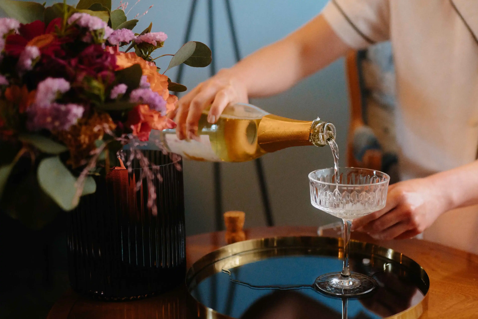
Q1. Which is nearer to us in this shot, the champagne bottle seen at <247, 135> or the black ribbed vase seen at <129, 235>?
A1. the black ribbed vase

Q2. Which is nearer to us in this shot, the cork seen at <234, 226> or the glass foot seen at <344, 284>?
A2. the glass foot

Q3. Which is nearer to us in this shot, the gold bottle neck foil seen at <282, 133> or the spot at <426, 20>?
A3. the gold bottle neck foil seen at <282, 133>

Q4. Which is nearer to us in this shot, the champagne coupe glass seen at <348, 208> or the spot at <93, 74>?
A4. the spot at <93, 74>

